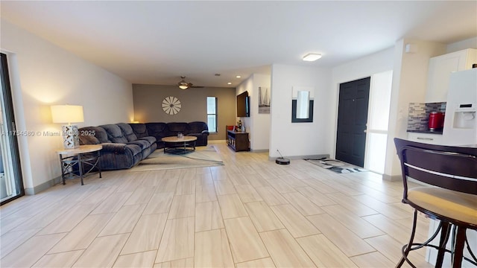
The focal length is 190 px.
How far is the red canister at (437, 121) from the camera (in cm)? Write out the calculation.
Endpoints: (435, 111), (435, 130)
Real span ≈ 31.9 cm
Apparent span = 130 − 111 = 19 px
Distance = focal length × real span ÷ apparent span = 190 × 31.9 ÷ 19 = 319.0 cm
